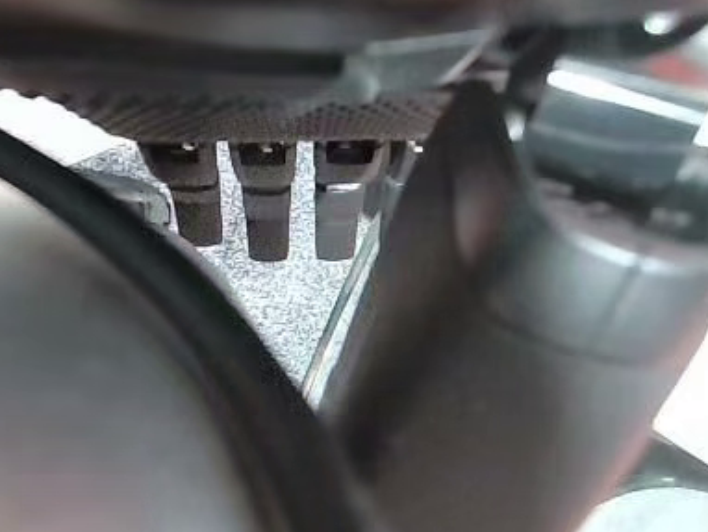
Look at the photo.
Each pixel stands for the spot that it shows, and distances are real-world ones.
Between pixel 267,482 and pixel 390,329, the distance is 0.026 meters.
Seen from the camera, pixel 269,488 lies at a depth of 0.071 meters.
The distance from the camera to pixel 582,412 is 0.067 meters.
